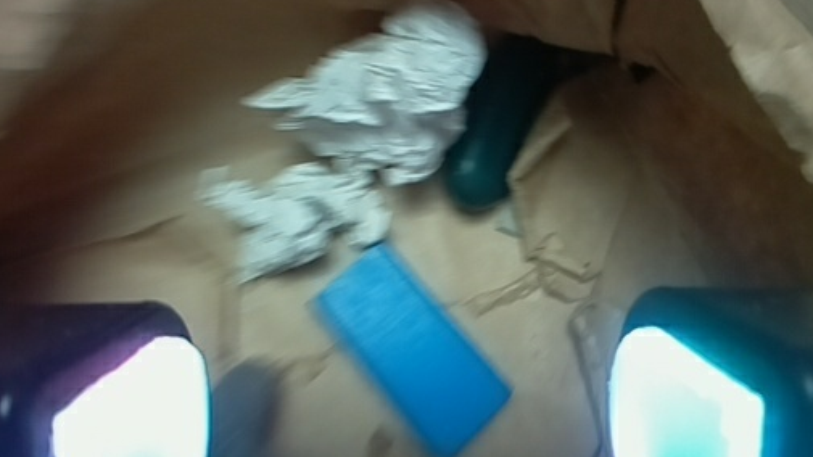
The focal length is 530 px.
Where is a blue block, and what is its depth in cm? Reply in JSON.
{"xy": [406, 343], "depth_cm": 16.2}
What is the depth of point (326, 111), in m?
0.159
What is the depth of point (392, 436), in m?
0.159
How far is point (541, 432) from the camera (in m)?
0.161
